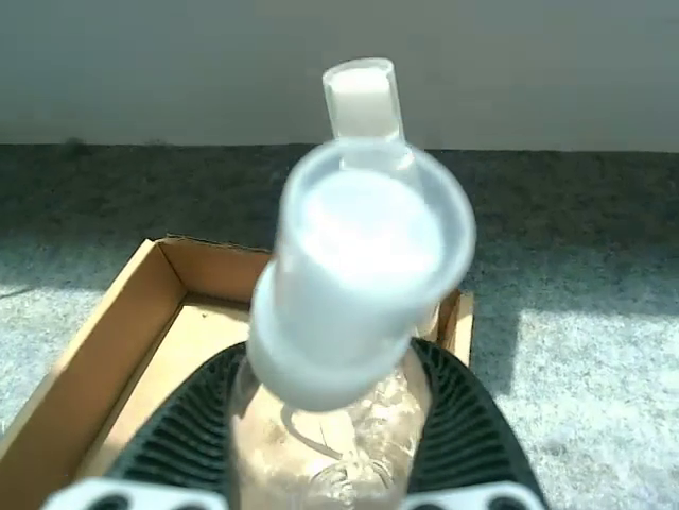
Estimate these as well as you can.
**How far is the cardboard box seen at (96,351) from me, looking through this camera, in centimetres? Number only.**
19.8

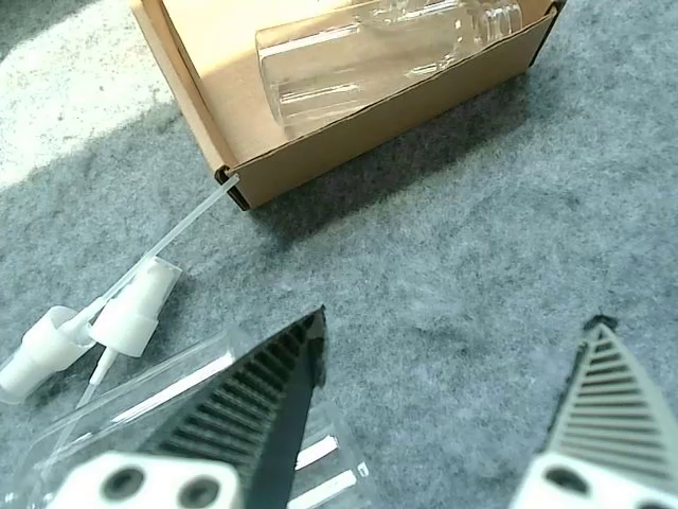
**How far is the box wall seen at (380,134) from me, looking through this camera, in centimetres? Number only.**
21.0

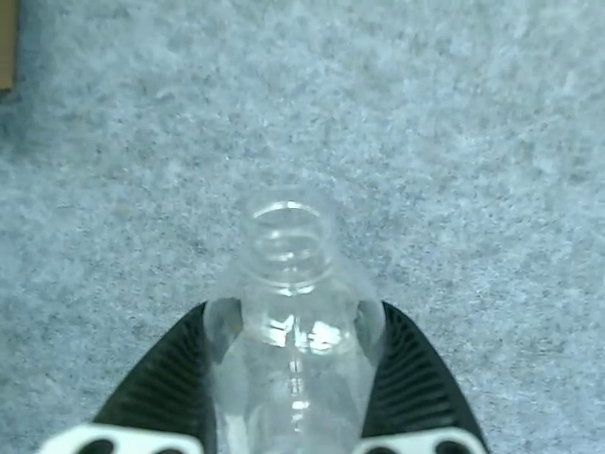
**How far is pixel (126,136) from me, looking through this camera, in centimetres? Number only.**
15.3

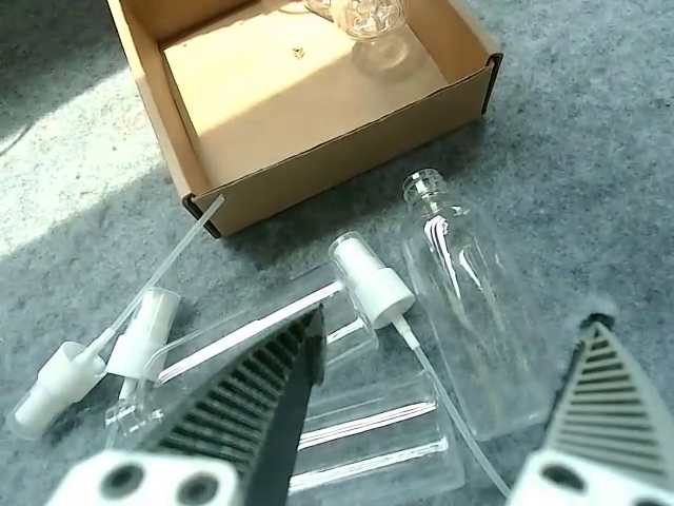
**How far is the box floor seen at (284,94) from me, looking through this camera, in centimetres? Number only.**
26.7

